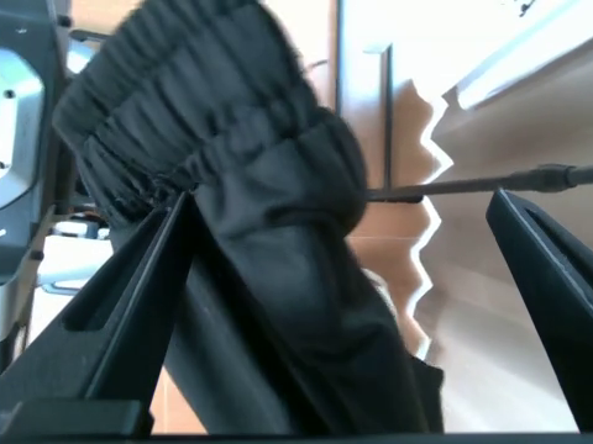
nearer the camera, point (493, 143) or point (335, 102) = point (493, 143)
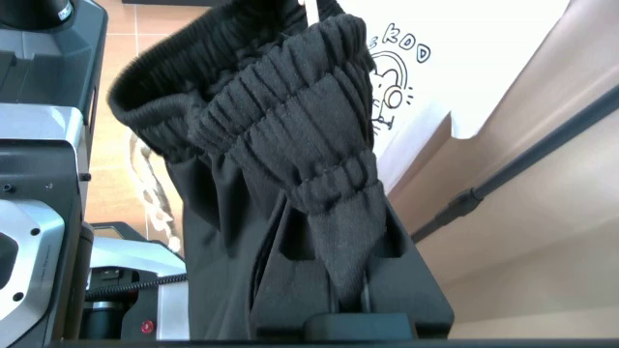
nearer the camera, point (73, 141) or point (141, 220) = point (73, 141)
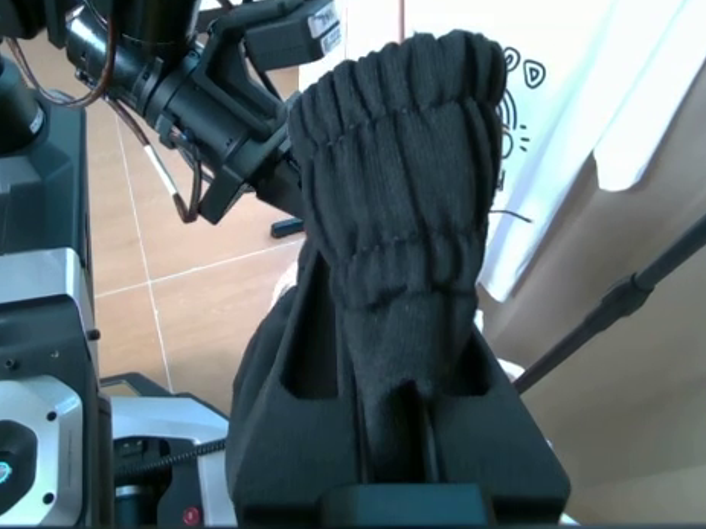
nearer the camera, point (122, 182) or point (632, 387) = point (632, 387)
